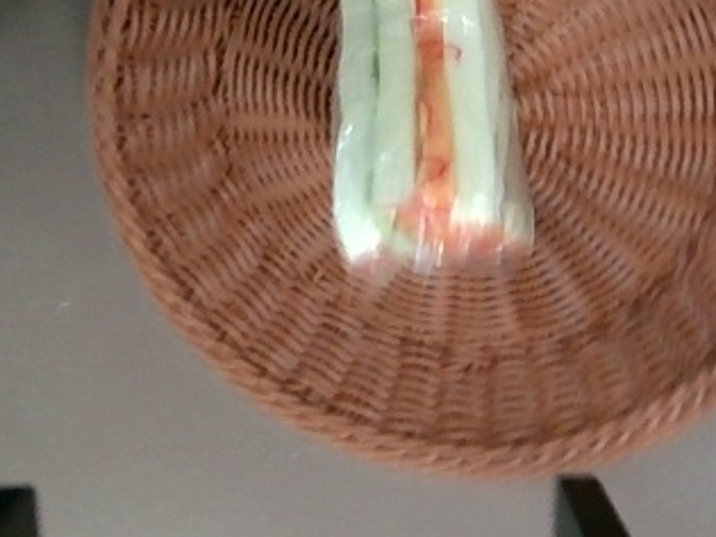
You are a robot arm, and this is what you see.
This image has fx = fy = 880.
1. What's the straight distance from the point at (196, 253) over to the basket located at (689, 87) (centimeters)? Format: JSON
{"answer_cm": 21.7}
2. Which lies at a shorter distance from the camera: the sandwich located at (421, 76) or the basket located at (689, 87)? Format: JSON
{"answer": "sandwich"}
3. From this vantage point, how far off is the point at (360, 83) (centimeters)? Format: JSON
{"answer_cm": 28.1}
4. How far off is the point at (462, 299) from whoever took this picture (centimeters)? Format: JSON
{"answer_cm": 39.3}
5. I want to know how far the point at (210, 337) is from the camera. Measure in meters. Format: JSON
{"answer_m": 0.383}
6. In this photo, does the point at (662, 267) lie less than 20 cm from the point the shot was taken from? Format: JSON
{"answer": false}
